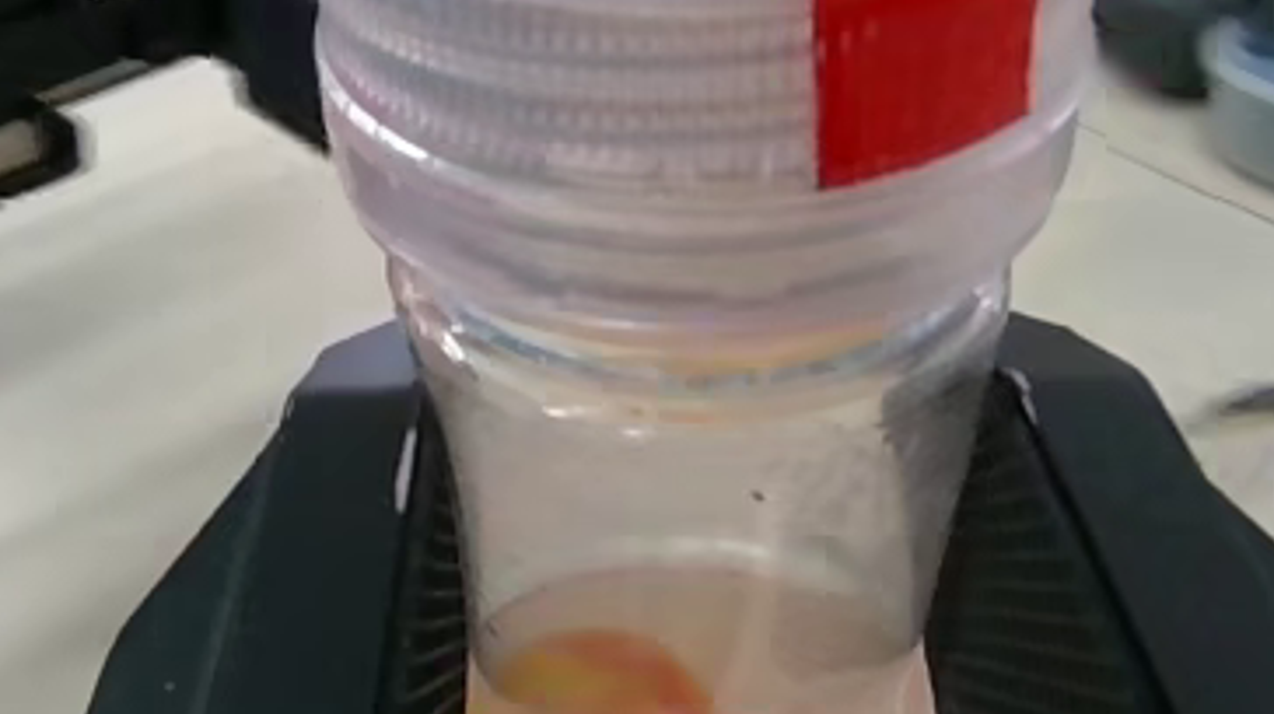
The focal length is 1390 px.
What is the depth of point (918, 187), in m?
0.062
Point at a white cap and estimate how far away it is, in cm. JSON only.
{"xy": [582, 61], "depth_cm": 5.8}
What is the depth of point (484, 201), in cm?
6.4
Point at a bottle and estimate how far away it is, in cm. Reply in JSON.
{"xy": [698, 187], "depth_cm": 6.0}
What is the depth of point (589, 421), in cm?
7.1
